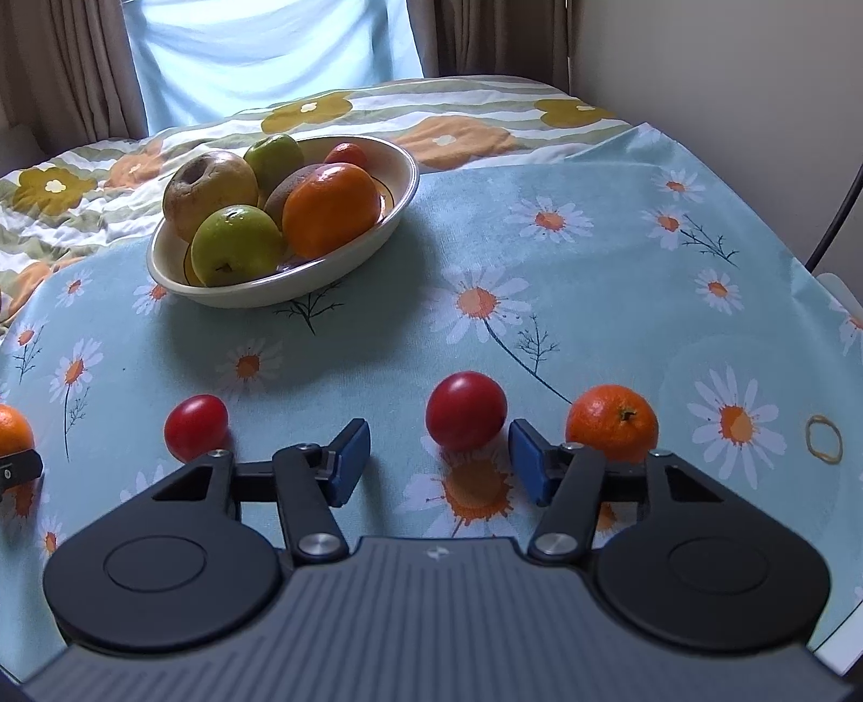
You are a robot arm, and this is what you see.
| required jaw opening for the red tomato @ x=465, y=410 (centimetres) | 3 |
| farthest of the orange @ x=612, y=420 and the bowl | bowl |
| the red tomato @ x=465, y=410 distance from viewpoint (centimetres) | 15 |
